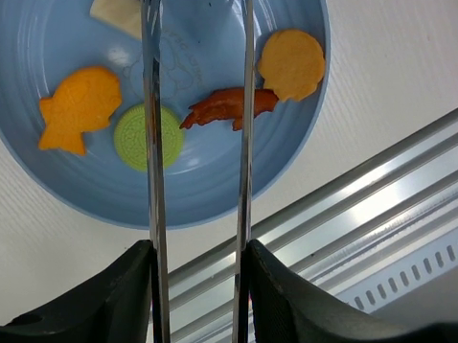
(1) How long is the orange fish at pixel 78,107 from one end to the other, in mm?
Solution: 64 millimeters
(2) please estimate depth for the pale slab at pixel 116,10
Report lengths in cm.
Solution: 20.6 centimeters
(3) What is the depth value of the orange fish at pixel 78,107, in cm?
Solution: 21.9 centimeters
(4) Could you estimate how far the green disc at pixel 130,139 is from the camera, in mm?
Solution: 239 millimeters
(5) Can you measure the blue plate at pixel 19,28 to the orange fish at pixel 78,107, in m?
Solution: 0.053 meters
